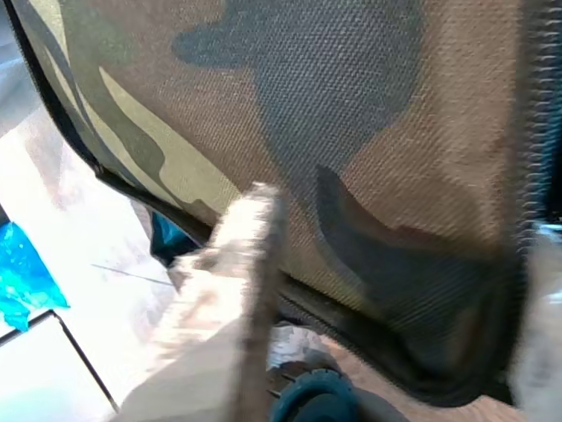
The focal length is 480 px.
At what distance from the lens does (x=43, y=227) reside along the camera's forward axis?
1.499 metres

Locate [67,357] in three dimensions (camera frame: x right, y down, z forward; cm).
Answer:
(-94.4, 65.7, 223.9)

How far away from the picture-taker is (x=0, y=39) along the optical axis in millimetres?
796

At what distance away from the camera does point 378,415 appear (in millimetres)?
542

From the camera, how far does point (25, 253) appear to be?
1867 mm

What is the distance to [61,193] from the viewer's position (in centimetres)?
112.6

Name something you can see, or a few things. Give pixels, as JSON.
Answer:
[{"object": "zip teeth", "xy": [535, 109]}]

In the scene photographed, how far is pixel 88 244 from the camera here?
118.7cm

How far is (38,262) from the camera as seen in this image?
1.866 m

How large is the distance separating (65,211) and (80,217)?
98 millimetres

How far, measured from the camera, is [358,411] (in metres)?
0.554

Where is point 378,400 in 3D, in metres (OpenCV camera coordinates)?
(0.114, 0.220, 0.539)
